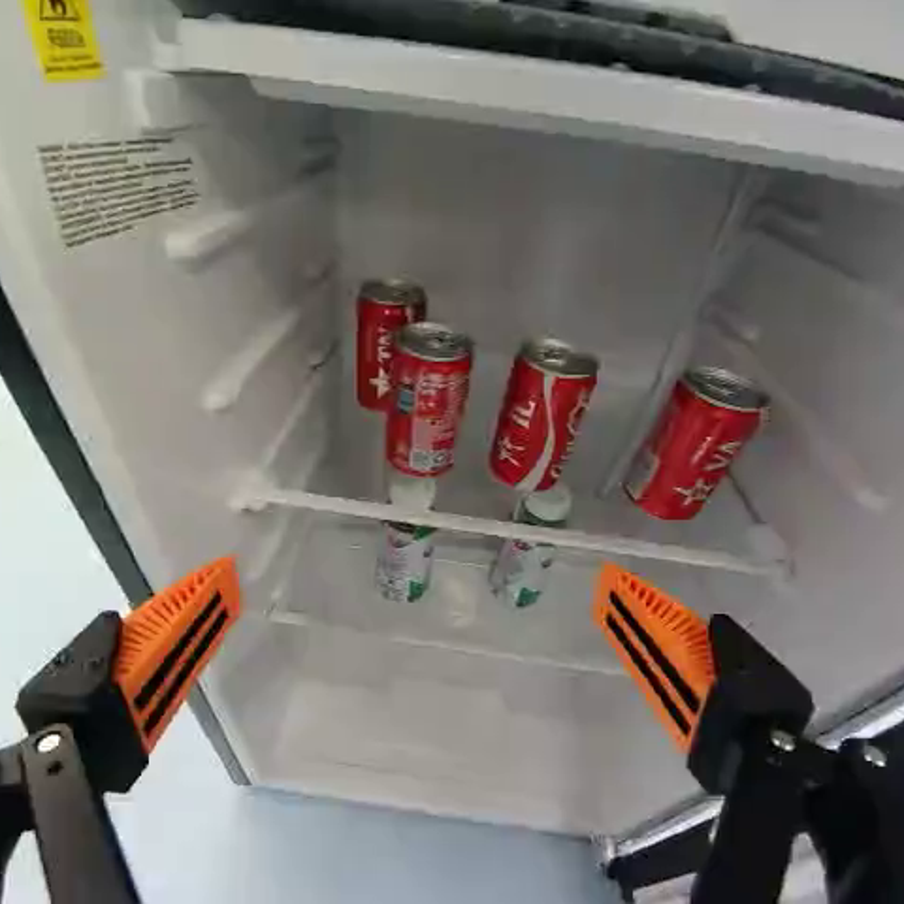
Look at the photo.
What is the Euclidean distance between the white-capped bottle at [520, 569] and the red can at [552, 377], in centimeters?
Between the white-capped bottle at [520, 569] and the red can at [552, 377], the distance is 21.2 cm.
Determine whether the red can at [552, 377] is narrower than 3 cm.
No
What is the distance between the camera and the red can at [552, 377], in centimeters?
The camera is separated from the red can at [552, 377] by 29.1 cm.
